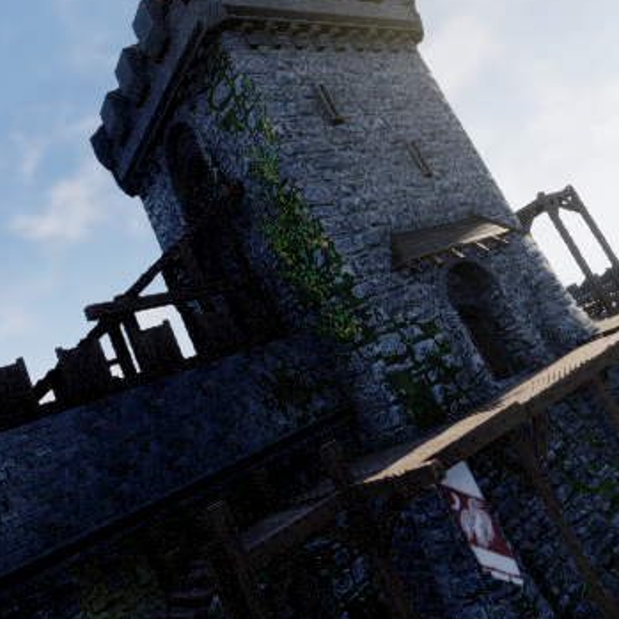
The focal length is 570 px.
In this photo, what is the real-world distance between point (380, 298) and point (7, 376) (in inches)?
394

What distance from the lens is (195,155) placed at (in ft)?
70.1

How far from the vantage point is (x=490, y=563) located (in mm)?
11801

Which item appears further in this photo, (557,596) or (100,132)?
(100,132)

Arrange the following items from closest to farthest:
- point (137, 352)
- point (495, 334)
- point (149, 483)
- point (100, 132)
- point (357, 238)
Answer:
1. point (149, 483)
2. point (137, 352)
3. point (357, 238)
4. point (495, 334)
5. point (100, 132)

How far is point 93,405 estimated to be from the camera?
12821mm

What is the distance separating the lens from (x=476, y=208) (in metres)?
21.1

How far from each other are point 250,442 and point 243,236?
759cm

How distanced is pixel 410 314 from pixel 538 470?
5.68 meters

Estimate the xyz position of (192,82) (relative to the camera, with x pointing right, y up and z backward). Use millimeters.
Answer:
(-4224, 8195, -19565)

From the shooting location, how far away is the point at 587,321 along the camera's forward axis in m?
20.9

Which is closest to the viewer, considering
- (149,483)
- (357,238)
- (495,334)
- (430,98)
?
(149,483)

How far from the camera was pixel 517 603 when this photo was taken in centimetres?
1343

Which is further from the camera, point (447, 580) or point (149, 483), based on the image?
point (447, 580)

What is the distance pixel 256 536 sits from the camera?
39.5 ft

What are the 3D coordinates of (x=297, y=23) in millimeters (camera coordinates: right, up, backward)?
(-471, 10078, -19221)

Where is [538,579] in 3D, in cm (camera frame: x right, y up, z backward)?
(543, -637, -1445)

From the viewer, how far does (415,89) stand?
22.2m

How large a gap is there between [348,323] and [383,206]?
174 inches

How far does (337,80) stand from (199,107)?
198 inches

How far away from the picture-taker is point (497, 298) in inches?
792

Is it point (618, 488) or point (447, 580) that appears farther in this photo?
point (618, 488)

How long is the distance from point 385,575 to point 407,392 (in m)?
5.17
